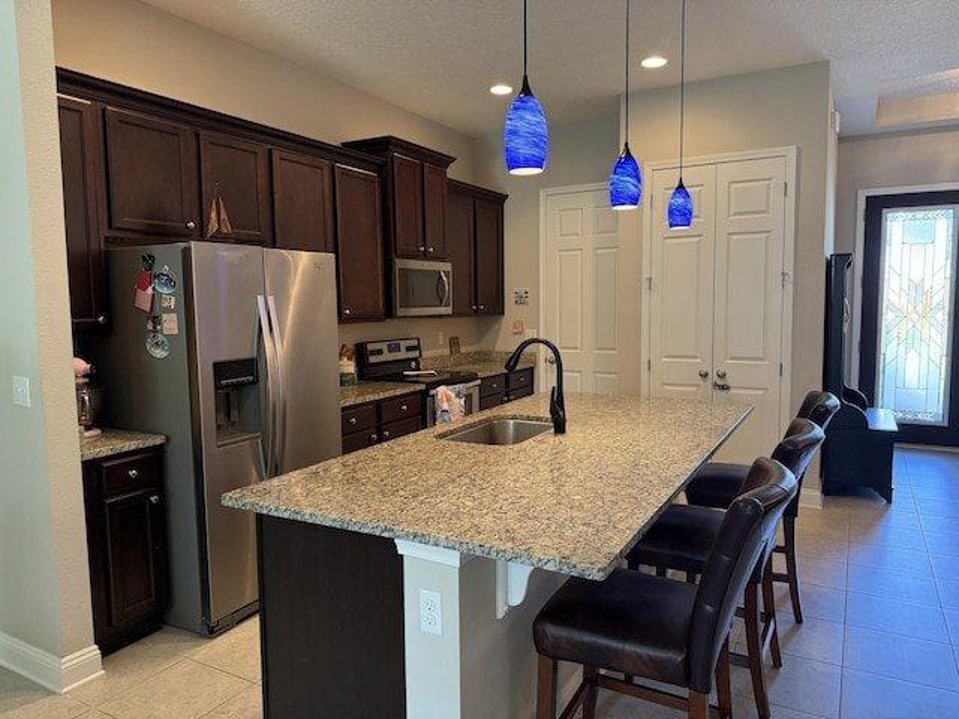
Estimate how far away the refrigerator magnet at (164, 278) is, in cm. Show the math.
Opposite edges: (164, 265), (164, 294)
Real size ≈ 12.0 cm
Apparent size = 294 - 265 = 29 px
Focal length ≈ 660 px
Depth = focal length · real size / apparent size = 660 · 12.0 / 29 = 273.1 cm
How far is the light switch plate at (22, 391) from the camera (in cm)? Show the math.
Opposite edges: (20, 375), (22, 407)
Real size ≈ 11.6 cm
Apparent size = √((22 - 20)² + (407 - 375)²) = 32 px
Depth = focal length · real size / apparent size = 660 · 11.6 / 32 = 239.2 cm
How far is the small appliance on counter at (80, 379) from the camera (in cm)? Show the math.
Opposite edges: (80, 358), (92, 437)
Real size ≈ 33.5 cm
Apparent size = √((92 - 80)² + (437 - 358)²) = 80 px
Depth = focal length · real size / apparent size = 660 · 33.5 / 80 = 276.4 cm
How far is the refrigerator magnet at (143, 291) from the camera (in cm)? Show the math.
Opposite edges: (145, 270), (143, 311)
Real size ≈ 17.2 cm
Apparent size = √((145 - 143)² + (311 - 270)²) = 41 px
Depth = focal length · real size / apparent size = 660 · 17.2 / 41 = 276.9 cm
